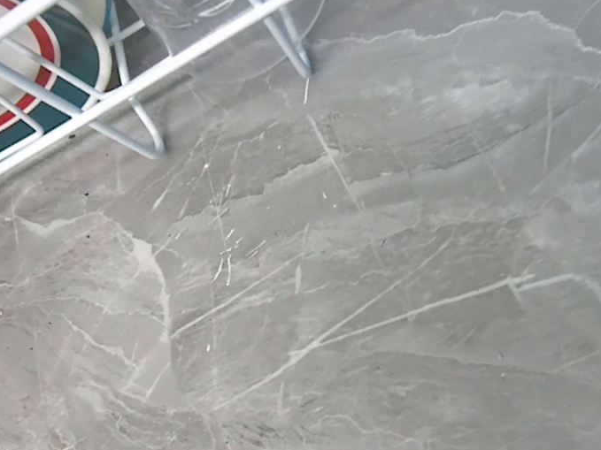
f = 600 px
| camera range to the spot at (38, 245) | 31.9 cm |
| camera depth of the spot at (242, 303) | 26.1 cm |
| the spot at (212, 285) z-depth | 27.0 cm |
| closer one (the spot at (441, 223), the spot at (271, 66)) | The spot at (441, 223) |
